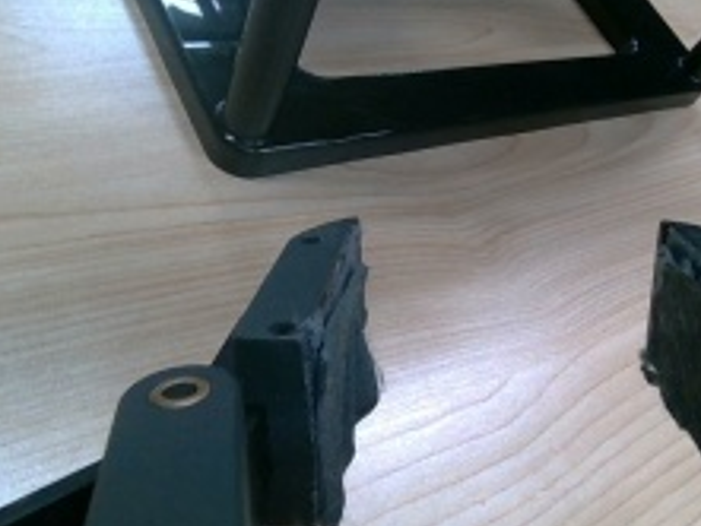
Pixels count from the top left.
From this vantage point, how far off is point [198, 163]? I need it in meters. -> 0.223 m from the camera.
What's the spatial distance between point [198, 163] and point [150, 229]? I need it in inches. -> Approximately 1.2 in.
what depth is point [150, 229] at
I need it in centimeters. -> Estimated at 20.6 cm.
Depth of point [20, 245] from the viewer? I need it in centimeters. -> 19.1 cm from the camera.
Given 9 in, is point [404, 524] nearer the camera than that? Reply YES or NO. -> YES
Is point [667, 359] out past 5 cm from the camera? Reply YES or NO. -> YES
